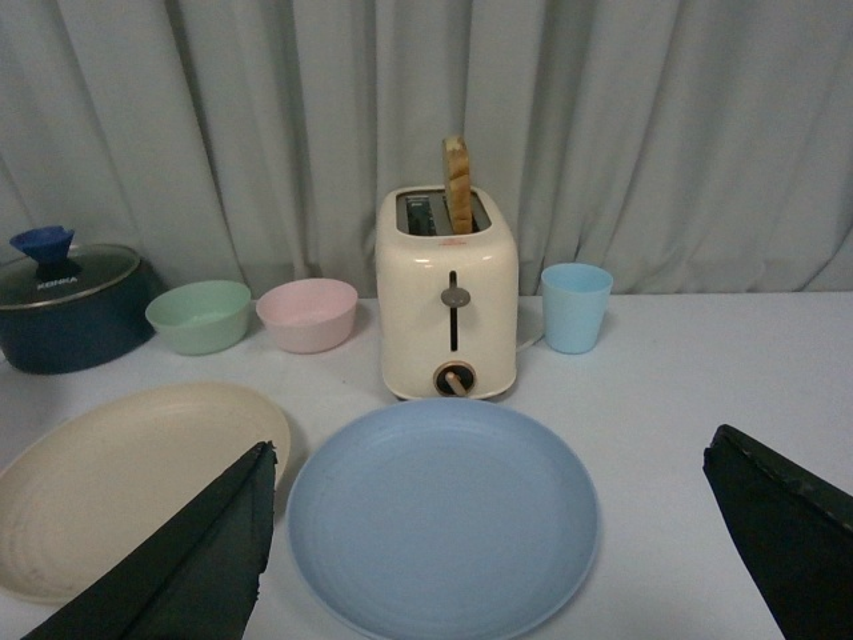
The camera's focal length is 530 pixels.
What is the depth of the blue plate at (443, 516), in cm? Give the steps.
True size ~ 22.3 cm
Edges: (285, 519), (597, 519)
Size in the image = 597 - 285 = 312 px
Depth = focal length * true size / size in the image = 530 * 22.3 / 312 = 37.9 cm
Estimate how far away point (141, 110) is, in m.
0.57
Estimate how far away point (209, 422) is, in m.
0.50
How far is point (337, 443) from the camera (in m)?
0.45
